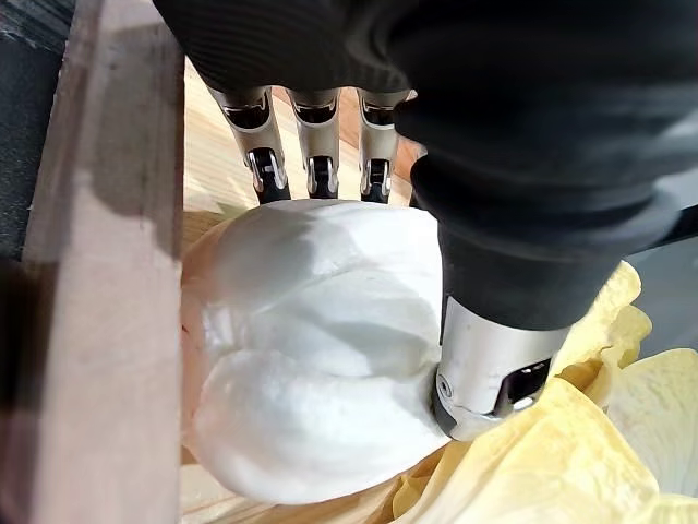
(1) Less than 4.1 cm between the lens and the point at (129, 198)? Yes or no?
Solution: No
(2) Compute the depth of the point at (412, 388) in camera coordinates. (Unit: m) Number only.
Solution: 0.10
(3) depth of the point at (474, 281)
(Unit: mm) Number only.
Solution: 66
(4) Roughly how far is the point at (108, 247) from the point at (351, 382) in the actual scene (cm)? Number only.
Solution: 7
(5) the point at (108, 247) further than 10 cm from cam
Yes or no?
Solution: No
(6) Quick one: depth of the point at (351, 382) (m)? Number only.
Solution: 0.10
